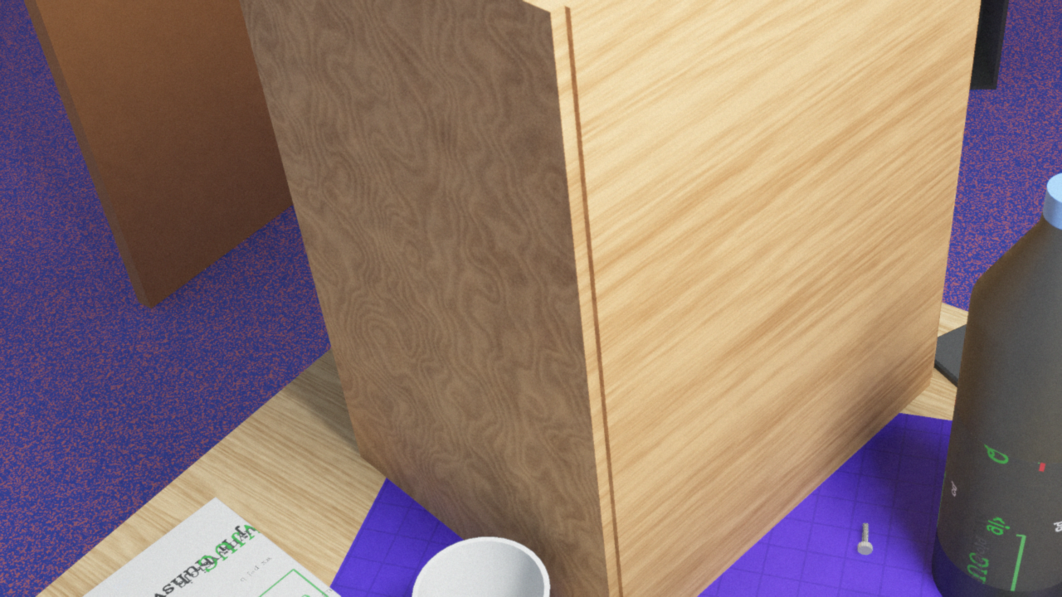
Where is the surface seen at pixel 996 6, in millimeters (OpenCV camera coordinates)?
(867, -545, 2508)

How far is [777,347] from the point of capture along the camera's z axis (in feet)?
2.69

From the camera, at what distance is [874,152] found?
799mm

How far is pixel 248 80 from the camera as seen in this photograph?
229.1cm

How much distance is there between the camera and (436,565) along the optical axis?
826 mm

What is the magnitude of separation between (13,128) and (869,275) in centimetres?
235.4

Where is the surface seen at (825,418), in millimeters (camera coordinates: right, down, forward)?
(199, 81, 911)

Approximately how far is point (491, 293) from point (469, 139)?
0.327 feet

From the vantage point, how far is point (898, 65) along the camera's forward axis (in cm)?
77.5

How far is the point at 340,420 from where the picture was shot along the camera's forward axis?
1051mm

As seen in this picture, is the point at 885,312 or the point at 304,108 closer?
the point at 304,108

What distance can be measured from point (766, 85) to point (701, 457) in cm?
24.0

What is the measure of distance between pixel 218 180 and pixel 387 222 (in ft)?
5.29

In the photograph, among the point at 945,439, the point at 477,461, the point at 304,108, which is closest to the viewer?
the point at 304,108

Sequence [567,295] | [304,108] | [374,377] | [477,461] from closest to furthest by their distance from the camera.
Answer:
1. [567,295]
2. [304,108]
3. [477,461]
4. [374,377]

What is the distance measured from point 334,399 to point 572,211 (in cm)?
49.3

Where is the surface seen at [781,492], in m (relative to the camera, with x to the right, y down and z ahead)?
(0.170, 0.131, 0.913)

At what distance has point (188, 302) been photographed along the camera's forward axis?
90.54 inches

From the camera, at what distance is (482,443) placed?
2.746 ft

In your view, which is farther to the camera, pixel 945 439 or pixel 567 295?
pixel 945 439

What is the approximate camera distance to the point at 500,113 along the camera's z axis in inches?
24.69

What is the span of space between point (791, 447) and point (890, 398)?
0.399 feet
